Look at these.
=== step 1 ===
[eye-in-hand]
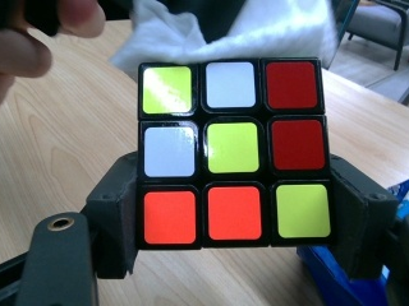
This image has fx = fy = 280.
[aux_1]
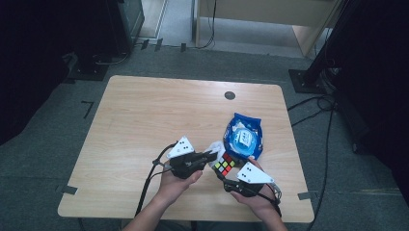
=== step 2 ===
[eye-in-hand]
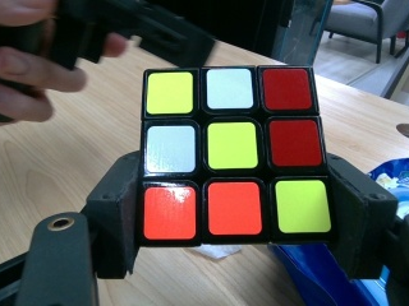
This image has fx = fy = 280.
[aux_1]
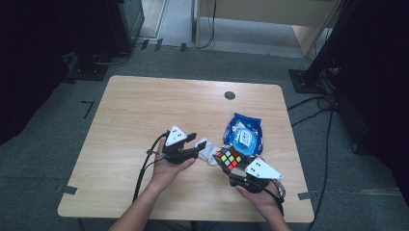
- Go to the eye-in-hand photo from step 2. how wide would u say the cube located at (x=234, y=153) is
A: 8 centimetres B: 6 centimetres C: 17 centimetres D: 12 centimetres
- B
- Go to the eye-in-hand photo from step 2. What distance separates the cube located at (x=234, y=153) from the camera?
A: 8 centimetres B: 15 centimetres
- A
